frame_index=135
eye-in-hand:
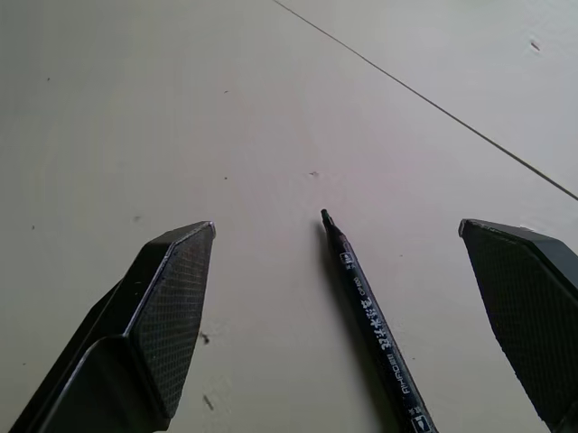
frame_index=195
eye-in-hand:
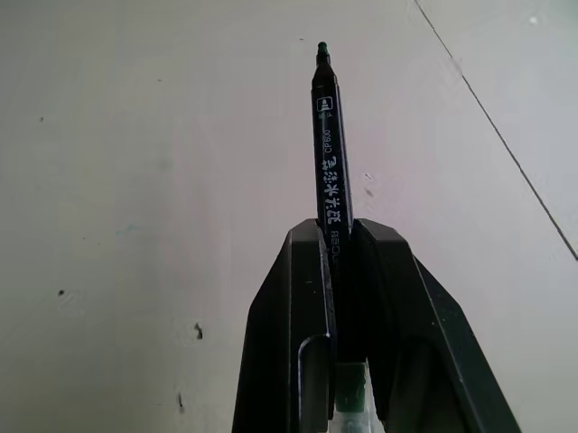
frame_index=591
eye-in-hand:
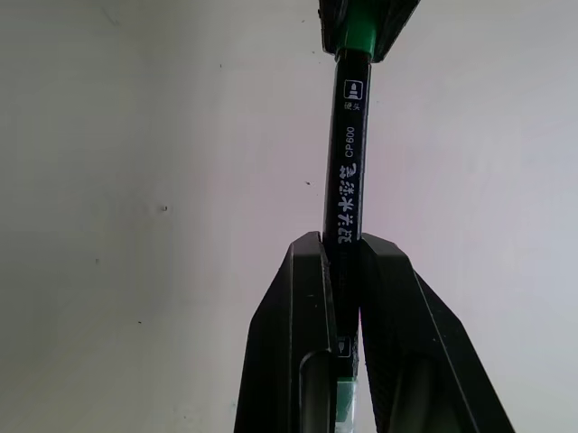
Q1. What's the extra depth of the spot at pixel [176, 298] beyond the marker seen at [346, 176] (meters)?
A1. 0.034 m.

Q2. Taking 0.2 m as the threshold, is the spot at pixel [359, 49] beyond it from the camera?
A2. No.

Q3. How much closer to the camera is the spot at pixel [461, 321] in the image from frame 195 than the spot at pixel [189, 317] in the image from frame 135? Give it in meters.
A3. 0.021 m.

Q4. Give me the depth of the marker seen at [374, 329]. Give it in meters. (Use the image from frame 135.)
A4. 0.135 m.

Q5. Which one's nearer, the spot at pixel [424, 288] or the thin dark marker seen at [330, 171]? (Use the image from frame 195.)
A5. The spot at pixel [424, 288].

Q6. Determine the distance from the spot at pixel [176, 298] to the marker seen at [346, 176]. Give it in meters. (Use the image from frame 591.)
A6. 0.073 m.

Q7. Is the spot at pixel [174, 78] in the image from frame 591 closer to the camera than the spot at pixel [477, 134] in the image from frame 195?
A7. Yes.

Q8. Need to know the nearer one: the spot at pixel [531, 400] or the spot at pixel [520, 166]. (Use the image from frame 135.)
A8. The spot at pixel [531, 400].

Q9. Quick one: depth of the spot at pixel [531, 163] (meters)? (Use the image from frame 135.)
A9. 0.190 m.

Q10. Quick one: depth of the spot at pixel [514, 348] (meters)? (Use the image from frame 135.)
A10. 0.077 m.

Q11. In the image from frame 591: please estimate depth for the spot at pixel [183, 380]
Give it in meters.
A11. 0.117 m.

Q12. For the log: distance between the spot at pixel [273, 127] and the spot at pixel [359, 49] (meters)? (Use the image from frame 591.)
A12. 0.056 m.

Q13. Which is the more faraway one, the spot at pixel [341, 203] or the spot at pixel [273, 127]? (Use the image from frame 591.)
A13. The spot at pixel [273, 127].

